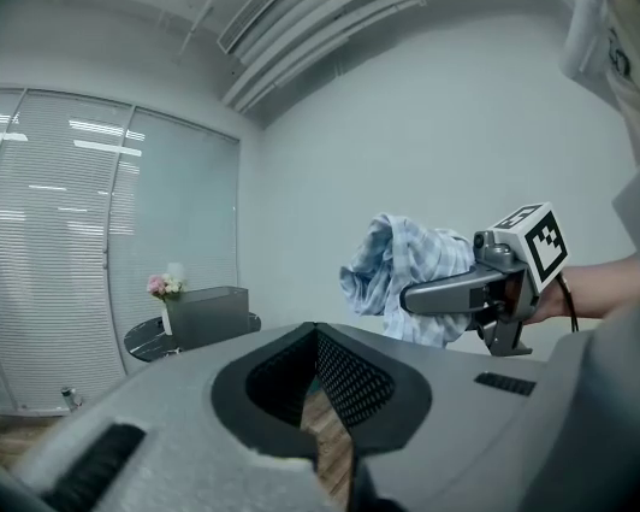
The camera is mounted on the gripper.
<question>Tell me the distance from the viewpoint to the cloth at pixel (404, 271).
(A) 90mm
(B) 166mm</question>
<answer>(B) 166mm</answer>
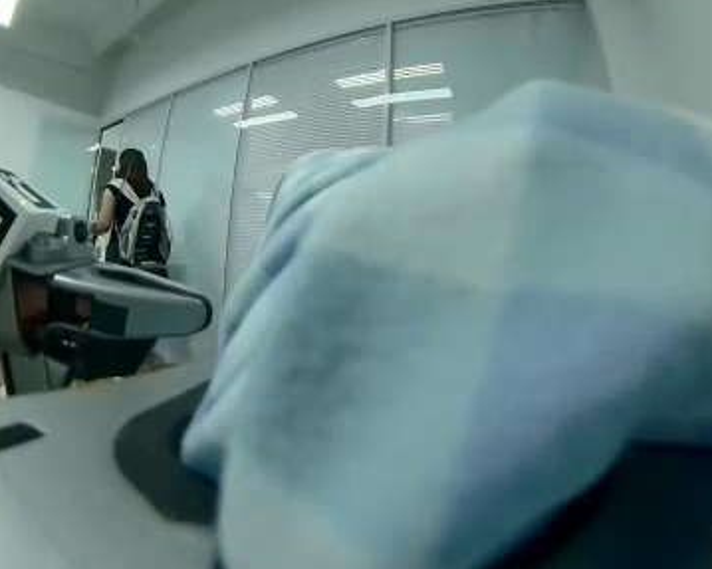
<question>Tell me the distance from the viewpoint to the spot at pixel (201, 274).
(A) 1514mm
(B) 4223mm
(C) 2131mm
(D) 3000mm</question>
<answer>(C) 2131mm</answer>
